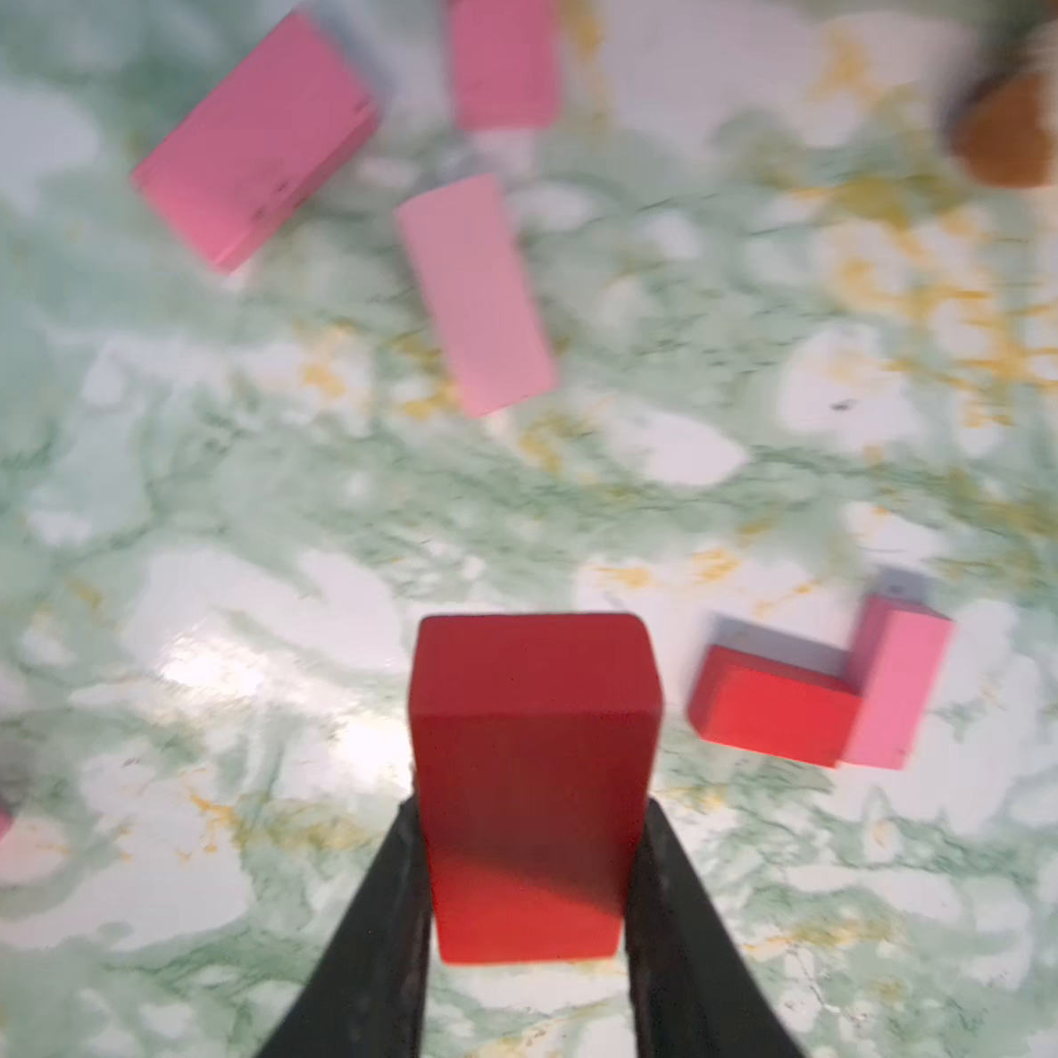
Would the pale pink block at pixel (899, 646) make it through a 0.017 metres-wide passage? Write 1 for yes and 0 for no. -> 0
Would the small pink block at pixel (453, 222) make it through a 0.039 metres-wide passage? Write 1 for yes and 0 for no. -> 1
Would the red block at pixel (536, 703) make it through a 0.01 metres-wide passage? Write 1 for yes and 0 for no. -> 0
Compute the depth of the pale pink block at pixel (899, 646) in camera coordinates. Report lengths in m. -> 0.233 metres
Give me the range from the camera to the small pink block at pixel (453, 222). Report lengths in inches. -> 6.6 inches
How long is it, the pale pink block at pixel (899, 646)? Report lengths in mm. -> 63 millimetres
